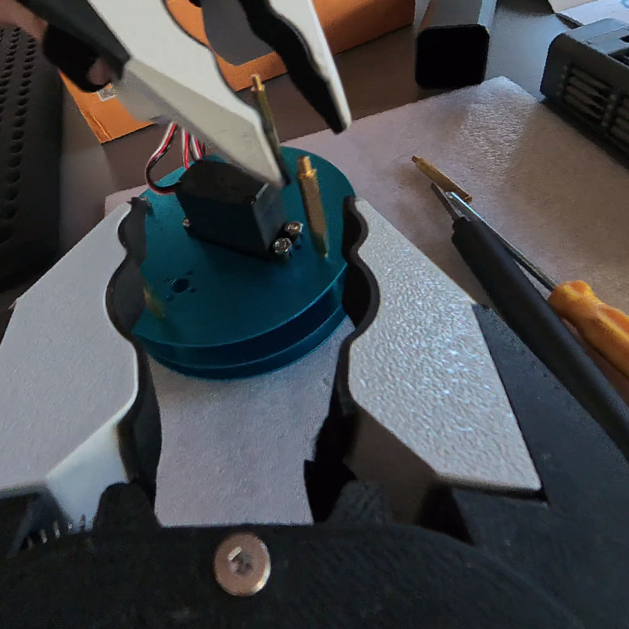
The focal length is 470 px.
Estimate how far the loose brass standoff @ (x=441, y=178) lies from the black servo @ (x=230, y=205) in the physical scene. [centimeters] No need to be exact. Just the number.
13
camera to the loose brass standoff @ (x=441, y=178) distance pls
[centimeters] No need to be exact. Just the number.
25
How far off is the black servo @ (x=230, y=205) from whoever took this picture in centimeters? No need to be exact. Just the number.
17
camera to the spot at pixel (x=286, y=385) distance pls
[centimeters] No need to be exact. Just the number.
20
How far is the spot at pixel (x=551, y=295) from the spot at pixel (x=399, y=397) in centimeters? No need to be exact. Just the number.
15
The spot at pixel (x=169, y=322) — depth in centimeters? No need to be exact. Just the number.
18
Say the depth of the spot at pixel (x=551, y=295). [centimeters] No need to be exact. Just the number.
20
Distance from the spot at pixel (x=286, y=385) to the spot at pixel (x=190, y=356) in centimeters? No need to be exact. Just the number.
4
